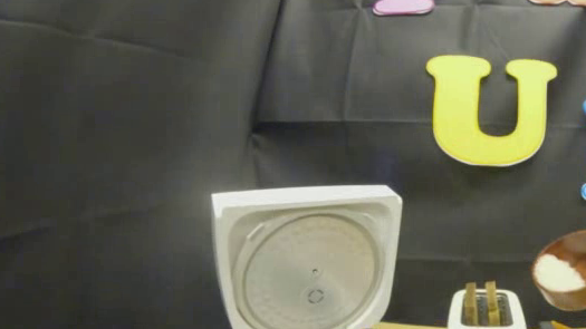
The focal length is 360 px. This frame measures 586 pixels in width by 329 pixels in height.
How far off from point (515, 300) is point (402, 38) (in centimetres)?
84.5

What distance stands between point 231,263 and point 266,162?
0.728 meters

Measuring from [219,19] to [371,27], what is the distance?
1.507ft

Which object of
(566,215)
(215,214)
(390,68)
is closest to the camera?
(215,214)

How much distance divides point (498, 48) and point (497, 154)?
0.350m

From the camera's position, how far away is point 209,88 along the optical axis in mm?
958

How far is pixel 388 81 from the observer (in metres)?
0.955

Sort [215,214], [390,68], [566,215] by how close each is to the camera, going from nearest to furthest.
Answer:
[215,214] < [566,215] < [390,68]

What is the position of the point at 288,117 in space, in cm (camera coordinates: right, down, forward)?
(-1.8, -15.7, 107.8)

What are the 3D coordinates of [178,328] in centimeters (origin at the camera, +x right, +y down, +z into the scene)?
(-34.7, 44.5, 81.0)

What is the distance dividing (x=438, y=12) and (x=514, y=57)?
277mm

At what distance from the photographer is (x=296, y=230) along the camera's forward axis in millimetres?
416

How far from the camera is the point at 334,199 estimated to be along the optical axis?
0.411 metres

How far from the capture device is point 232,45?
1.009m

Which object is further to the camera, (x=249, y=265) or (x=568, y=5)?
(x=568, y=5)

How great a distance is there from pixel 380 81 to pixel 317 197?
0.671 meters

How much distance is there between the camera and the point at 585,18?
2.247ft

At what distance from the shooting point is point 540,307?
0.723 m

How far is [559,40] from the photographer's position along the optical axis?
72.9 cm

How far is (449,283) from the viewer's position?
0.851 meters

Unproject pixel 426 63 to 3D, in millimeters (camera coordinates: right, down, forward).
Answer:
(353, -328, 908)

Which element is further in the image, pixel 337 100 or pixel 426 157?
pixel 337 100

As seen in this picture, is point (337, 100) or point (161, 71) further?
point (337, 100)
